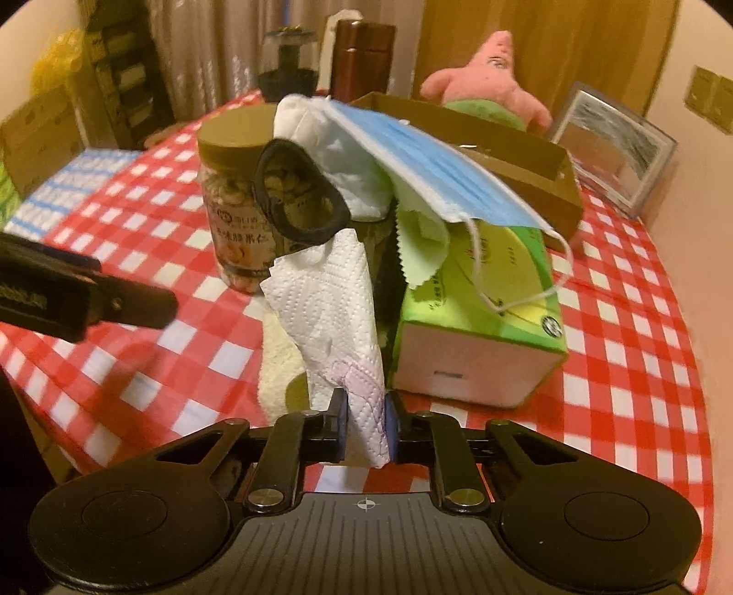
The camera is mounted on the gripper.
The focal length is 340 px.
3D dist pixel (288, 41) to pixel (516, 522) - 0.730 m
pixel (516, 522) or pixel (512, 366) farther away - pixel (512, 366)
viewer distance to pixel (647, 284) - 0.342 m
